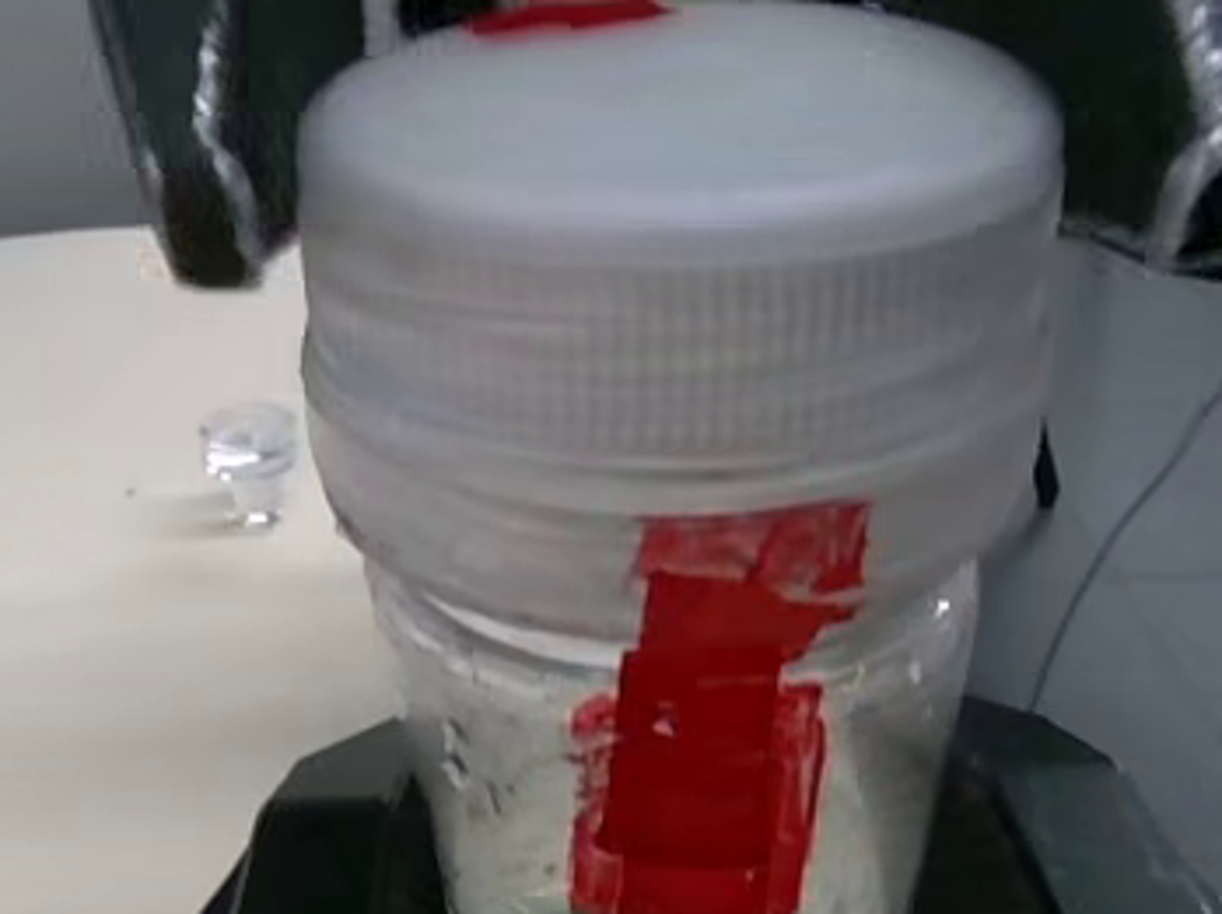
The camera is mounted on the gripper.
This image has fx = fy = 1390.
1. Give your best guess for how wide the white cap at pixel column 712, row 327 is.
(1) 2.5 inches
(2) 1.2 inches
(2)
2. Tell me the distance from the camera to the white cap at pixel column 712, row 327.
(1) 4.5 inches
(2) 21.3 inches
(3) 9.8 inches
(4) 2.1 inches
(4)
